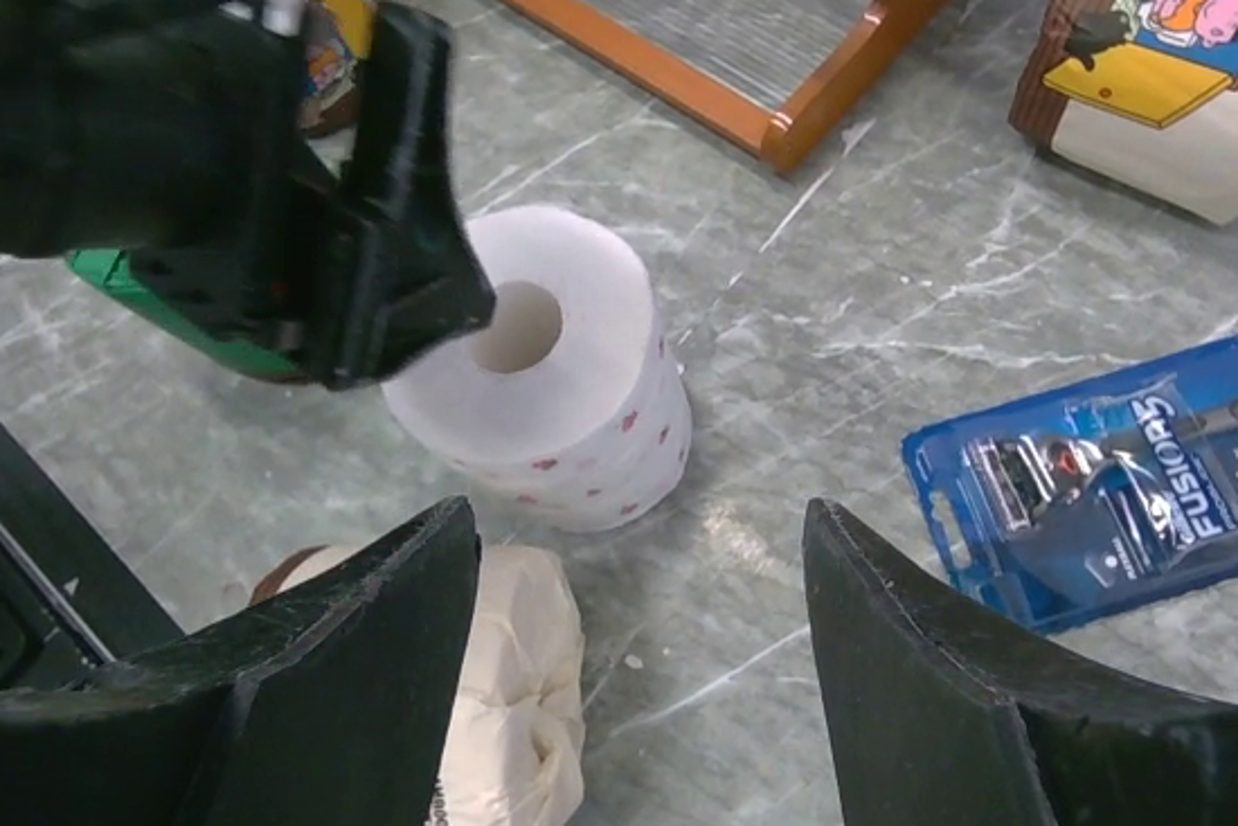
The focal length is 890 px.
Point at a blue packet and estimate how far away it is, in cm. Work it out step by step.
Position in the image: (1187, 471)
Endpoints: (1115, 373), (1180, 593)
Size in the image = √((1180 − 1115)² + (593 − 373)²) = 229 px
Physical size ≈ 10.1 cm
Depth = focal length × physical size / size in the image = 890 × 10.1 / 229 = 39.3 cm
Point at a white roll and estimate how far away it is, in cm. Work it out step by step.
Position in the image: (557, 406)
Endpoints: (500, 493), (629, 248)
Size in the image = √((629 − 500)² + (493 − 248)²) = 277 px
Physical size ≈ 10.5 cm
Depth = focal length × physical size / size in the image = 890 × 10.5 / 277 = 33.7 cm
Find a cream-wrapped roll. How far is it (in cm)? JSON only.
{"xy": [1203, 28], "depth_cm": 35.3}
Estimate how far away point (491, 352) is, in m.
0.34
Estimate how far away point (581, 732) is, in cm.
37.1
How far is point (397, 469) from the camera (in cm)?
44.5
